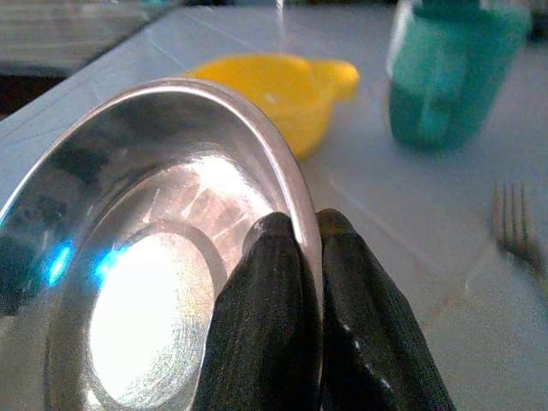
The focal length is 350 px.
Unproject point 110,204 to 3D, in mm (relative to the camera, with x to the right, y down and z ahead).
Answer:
(-78, 0, 162)

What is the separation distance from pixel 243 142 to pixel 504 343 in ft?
0.440

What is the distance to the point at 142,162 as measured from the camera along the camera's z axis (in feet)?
0.508

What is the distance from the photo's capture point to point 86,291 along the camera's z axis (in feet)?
0.505

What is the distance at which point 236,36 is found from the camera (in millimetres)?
480

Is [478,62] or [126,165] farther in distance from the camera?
[478,62]

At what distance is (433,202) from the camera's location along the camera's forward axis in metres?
0.209

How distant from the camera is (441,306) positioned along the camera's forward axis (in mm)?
157

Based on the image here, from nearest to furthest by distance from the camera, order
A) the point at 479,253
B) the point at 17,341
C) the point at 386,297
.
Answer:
the point at 386,297, the point at 17,341, the point at 479,253

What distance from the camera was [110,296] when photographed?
0.481ft

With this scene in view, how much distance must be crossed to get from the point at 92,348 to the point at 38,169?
0.256ft

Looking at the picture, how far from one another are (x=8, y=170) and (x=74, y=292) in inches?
5.95

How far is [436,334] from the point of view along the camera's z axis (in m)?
0.149

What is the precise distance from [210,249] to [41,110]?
0.300 meters

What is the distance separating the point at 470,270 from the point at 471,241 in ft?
0.069

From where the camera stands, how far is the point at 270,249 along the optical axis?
0.235ft

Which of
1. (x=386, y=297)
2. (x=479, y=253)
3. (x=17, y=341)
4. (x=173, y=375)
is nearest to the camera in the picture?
(x=386, y=297)

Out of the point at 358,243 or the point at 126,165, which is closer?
the point at 358,243

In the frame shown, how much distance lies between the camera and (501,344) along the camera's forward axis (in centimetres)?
14.3

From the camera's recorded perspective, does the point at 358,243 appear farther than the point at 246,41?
No

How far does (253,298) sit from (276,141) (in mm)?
46

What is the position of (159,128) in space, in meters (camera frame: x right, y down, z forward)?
(-0.047, -0.030, 0.140)

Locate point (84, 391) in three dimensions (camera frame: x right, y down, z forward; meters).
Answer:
(-0.074, 0.072, 0.132)
